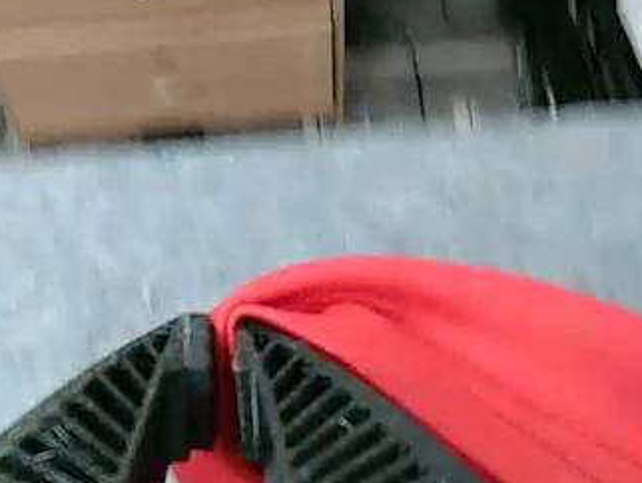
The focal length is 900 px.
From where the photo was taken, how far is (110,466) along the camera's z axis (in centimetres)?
10.1

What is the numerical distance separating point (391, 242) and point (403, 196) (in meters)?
0.03

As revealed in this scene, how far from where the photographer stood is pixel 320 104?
4.468 ft

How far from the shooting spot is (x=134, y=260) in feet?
1.53

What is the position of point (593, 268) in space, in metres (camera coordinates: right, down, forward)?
(0.131, 0.013, 0.451)

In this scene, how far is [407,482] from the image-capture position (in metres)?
0.10

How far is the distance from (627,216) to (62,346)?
0.29 meters

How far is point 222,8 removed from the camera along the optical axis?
1.21 m

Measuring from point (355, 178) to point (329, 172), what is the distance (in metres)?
0.01

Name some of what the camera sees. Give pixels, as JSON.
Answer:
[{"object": "red shirt", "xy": [597, 422]}]

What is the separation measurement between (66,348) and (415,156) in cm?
20.8

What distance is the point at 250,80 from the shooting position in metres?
1.31

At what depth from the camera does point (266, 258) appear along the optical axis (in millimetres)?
462

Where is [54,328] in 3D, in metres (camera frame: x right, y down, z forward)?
(-0.133, 0.043, 0.447)

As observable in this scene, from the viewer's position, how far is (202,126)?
54.69 inches
